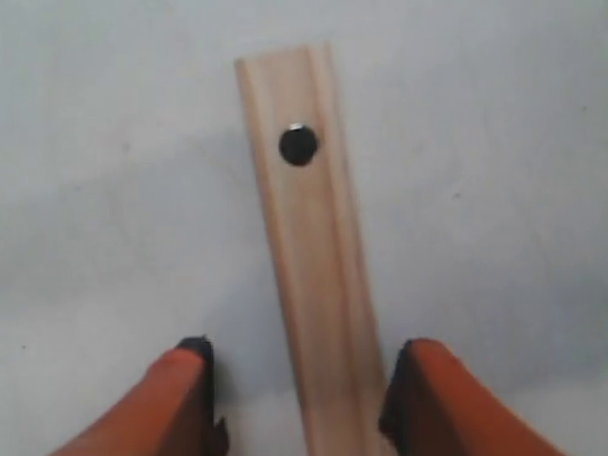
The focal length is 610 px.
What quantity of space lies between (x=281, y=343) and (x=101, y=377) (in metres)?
0.04

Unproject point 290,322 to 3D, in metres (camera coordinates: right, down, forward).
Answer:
(-0.003, 0.020, 0.127)

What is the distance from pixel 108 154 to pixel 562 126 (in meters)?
0.09

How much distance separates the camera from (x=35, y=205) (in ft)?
0.40

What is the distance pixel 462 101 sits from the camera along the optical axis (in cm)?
12.0

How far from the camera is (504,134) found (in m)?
0.12

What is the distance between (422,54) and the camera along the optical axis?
0.12 m

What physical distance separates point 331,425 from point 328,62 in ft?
0.25

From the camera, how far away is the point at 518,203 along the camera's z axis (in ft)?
0.41

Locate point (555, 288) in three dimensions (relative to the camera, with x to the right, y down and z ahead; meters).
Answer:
(0.053, 0.013, 0.129)

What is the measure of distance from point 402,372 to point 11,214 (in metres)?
0.08

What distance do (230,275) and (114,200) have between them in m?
0.03

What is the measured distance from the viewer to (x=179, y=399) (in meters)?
0.09

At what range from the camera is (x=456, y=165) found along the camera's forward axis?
0.403ft

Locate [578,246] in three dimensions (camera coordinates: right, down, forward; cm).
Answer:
(5.7, 0.4, 12.7)

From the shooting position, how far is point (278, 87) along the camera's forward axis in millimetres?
117

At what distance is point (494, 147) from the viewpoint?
122 millimetres

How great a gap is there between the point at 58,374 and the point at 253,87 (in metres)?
0.07
